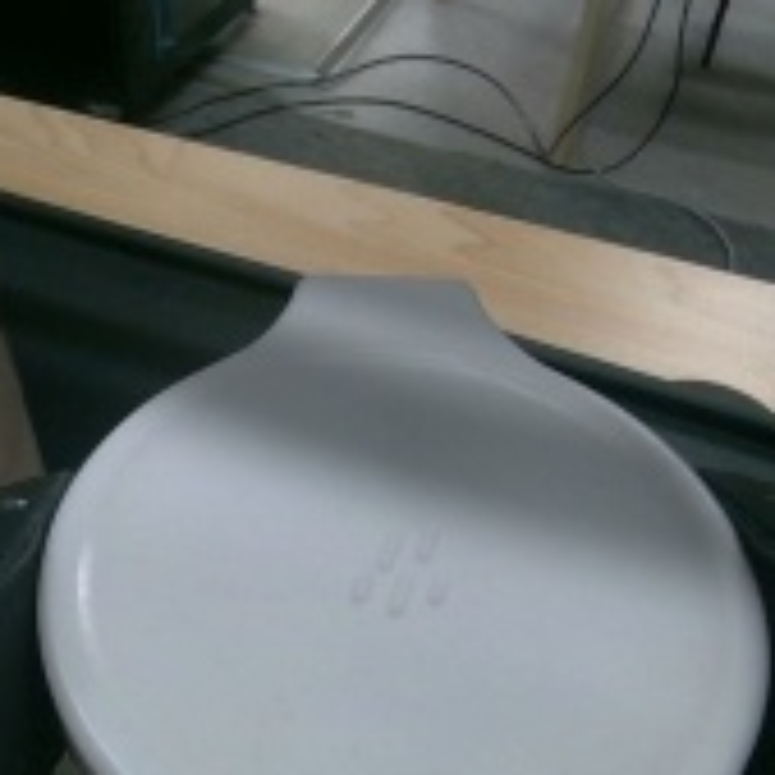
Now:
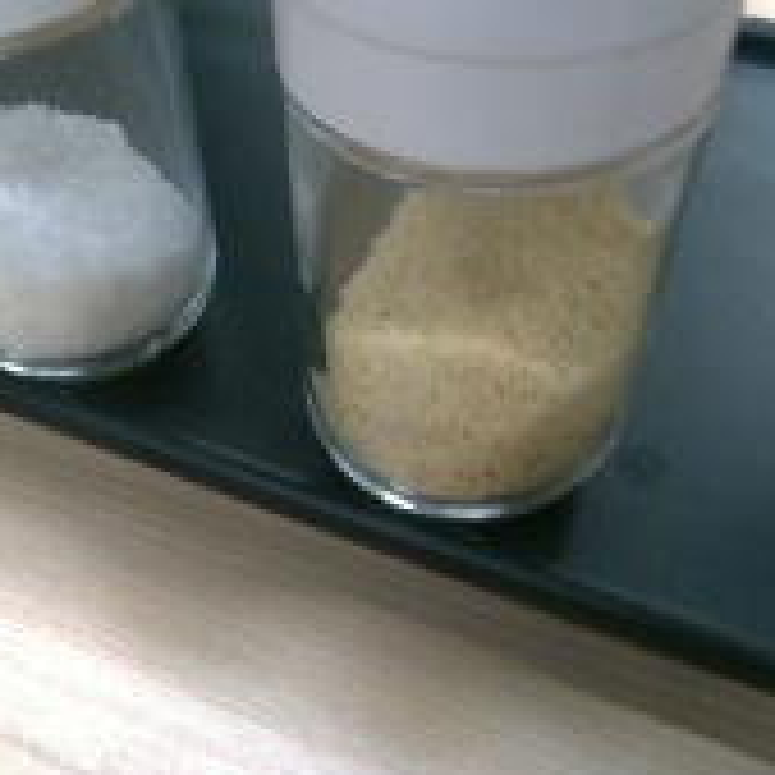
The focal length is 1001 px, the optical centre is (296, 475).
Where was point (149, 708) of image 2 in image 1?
out of view
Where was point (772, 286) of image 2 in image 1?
hidden
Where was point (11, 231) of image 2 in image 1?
out of view
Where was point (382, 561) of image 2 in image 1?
out of view
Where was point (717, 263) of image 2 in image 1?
hidden
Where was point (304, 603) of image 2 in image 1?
out of view
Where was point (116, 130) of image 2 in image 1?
out of view
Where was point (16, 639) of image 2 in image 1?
out of view
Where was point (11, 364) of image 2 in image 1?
out of view
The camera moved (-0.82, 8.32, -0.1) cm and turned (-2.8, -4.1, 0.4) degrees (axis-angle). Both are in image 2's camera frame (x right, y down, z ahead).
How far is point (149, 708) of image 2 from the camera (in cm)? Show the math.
Same point in image 1: out of view, so can't triangulate
Depth ≈ 18.0 cm
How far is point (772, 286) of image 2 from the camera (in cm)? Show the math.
Same point in image 1: hidden, so can't triangulate
Depth ≈ 22.0 cm
